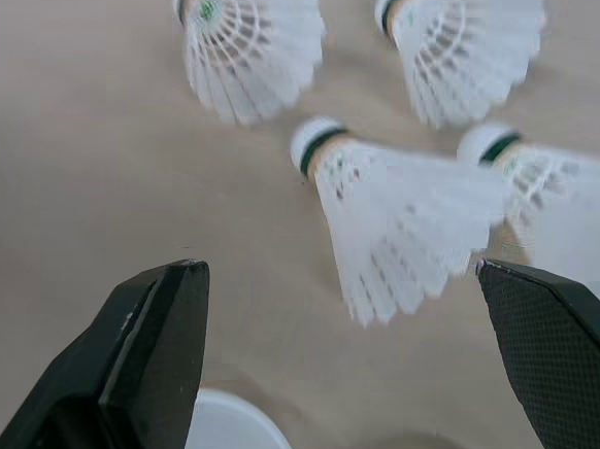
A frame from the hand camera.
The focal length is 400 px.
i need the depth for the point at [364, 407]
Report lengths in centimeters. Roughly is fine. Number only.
13
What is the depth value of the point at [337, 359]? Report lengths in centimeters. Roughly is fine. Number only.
13
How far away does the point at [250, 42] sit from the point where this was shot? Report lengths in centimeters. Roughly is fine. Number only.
19
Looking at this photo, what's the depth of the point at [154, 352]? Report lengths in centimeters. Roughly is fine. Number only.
6
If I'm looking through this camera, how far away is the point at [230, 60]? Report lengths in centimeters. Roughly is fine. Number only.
19
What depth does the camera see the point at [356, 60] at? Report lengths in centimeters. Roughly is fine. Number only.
20
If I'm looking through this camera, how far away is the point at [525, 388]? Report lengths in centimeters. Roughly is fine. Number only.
8
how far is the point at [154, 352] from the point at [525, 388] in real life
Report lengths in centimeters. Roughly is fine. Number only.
7
